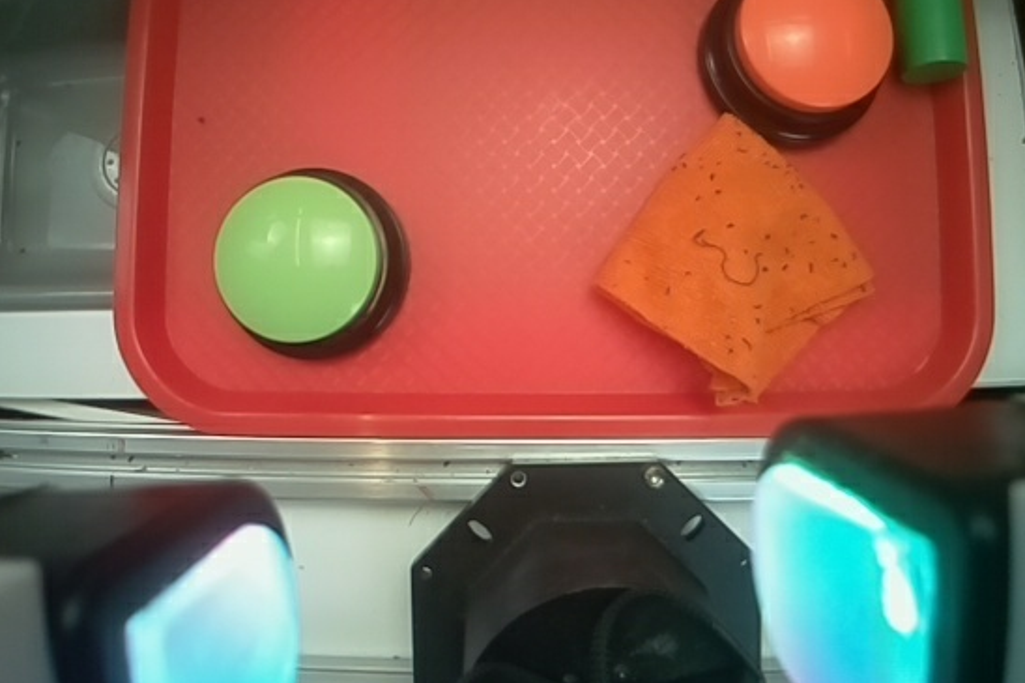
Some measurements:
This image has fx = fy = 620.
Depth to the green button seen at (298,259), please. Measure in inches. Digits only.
10.1
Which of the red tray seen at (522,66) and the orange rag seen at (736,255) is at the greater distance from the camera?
red tray
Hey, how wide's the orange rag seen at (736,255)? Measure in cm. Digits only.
10.2
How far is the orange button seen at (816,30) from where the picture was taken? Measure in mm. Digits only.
261
